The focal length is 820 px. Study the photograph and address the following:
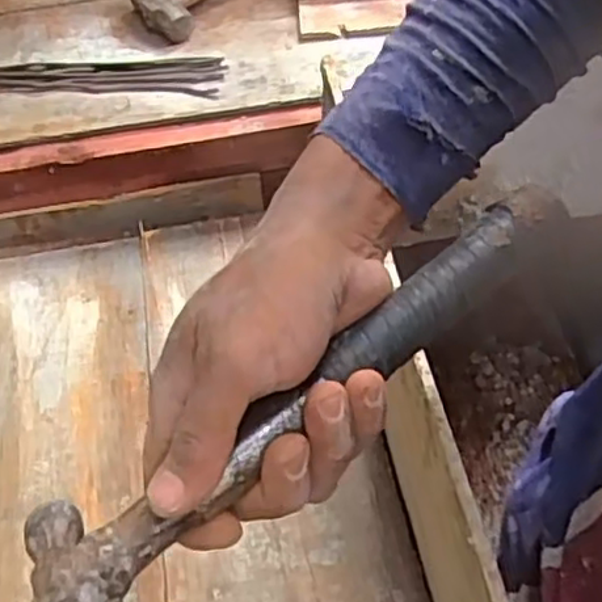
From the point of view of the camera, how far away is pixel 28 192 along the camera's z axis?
2.591 ft

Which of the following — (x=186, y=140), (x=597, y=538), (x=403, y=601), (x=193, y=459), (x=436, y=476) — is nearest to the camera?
(x=193, y=459)

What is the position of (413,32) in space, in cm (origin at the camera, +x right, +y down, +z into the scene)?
(5.3, -12.6, 37.4)

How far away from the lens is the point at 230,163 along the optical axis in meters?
0.802

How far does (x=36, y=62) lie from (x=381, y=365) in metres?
0.645

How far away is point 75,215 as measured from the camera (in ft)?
2.689

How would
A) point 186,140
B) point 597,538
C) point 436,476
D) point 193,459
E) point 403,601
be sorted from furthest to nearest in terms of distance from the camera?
point 186,140
point 403,601
point 436,476
point 597,538
point 193,459

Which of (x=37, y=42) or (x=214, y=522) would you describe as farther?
(x=37, y=42)

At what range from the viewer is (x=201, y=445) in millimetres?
310

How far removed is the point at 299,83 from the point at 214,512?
553 millimetres

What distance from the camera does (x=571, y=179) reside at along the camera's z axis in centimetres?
90.4

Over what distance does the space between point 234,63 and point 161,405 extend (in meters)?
0.562

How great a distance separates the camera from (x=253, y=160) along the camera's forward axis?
80.5 cm

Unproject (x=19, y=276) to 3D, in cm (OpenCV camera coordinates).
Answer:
(-28.3, -2.5, 80.3)

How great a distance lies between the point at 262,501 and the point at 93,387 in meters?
0.438

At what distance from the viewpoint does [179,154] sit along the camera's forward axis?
30.94 inches

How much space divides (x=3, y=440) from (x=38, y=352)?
0.282 ft

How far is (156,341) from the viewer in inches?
30.10

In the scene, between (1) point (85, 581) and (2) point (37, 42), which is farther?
(2) point (37, 42)

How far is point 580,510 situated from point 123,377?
44.3 cm

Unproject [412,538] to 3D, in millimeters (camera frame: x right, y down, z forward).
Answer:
(82, 176, 654)

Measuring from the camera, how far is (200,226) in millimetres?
837

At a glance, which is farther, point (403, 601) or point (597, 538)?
point (403, 601)
